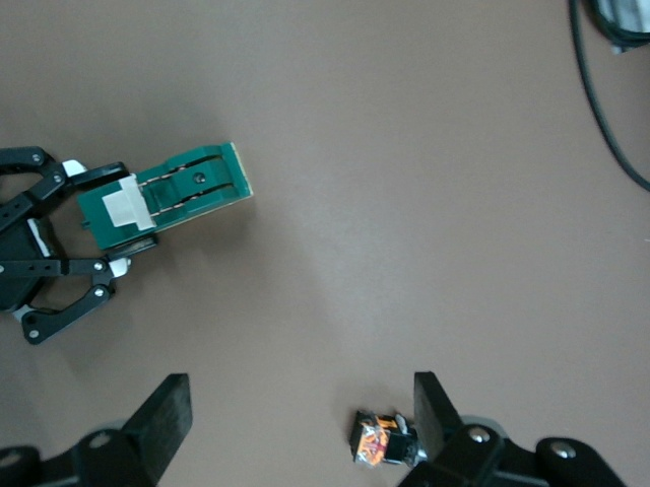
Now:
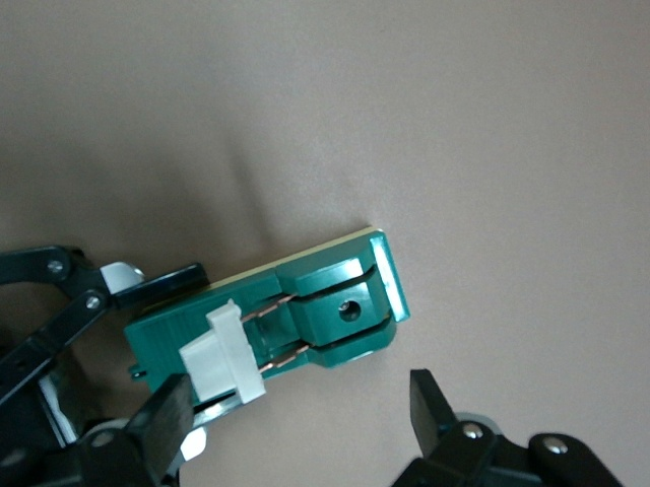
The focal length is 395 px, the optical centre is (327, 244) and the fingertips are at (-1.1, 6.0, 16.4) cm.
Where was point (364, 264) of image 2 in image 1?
[208, 151]
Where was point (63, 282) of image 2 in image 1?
[40, 168]
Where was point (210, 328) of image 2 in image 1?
[120, 187]
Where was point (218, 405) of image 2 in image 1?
[139, 243]
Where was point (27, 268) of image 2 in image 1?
[21, 157]
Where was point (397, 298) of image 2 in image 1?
[243, 182]
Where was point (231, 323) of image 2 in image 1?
[130, 183]
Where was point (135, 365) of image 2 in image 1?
[83, 219]
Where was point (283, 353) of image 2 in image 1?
[168, 209]
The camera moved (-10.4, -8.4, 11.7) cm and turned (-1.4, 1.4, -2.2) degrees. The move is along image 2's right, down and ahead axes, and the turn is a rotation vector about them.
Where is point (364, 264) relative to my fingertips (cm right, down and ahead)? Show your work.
Match in image 1: (208, 151)
Lens distortion: small
With the camera's turn undone = (208, 151) rotated by (1.4, -1.4, 2.2) degrees = (201, 135)
Parallax in x = 201 - 364 = -163 px
Pixels from centre = 201 - 327 = -126 px
Depth = (focal length * move right - pixels from centre * move ahead) / parallax = (395 * (-10.4) - (-126) * 11.7) / (-163) = (-4108 - (-1474.2)) / (-163) = -2633.8 / (-163) = 16.2 cm
Right of the camera = (x - centre x) * depth / focal length = (364 - 327) * 16.2 / 395 = 1.5 cm
Down from the camera = (y - centre y) * depth / focal length = (264 - 244) * 16.2 / 395 = 0.8 cm
Offset = (right, down, depth) - fingertips = (1.5, 0.8, 16.2) - (-1.1, 6.0, 16.4) = (2.6, -5.2, -0.2) cm
If I closed now, would that point be between the fingertips? no
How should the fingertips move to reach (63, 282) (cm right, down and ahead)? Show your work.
Match in image 1: (40, 168)
Lens distortion: small
With the camera's turn undone = (40, 168) rotated by (1.4, -1.4, 2.2) degrees = (27, 145)
Parallax in y = 145 - 282 = -137 px
Pixels from centre = 145 - 244 = -99 px
Depth = (focal length * move down - pixels from centre * move ahead) / parallax = (395 * (-8.4) - (-99) * 11.7) / (-137) = (-3318 - (-1158.3)) / (-137) = -2159.7 / (-137) = 15.8 cm
Right of the camera = (x - centre x) * depth / focal length = (63 - 327) * 15.8 / 395 = -10.6 cm
Down from the camera = (y - centre y) * depth / focal length = (282 - 244) * 15.8 / 395 = 1.5 cm
Offset = (right, down, depth) - fingertips = (-10.6, 1.5, 15.8) - (-1.1, 6.0, 16.4) = (-9.5, -4.5, -0.6) cm
If I closed now, would that point be between the fingertips? no
